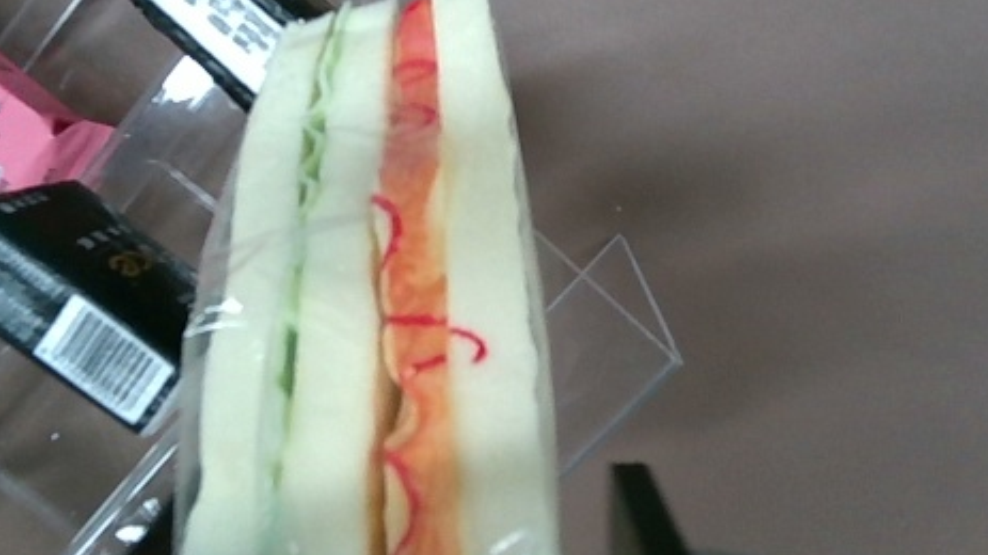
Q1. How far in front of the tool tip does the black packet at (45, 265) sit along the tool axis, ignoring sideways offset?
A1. about 0.058 metres

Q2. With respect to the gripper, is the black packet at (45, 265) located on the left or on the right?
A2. left

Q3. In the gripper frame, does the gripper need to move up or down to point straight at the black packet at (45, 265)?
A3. up

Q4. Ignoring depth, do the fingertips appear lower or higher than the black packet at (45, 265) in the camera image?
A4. lower

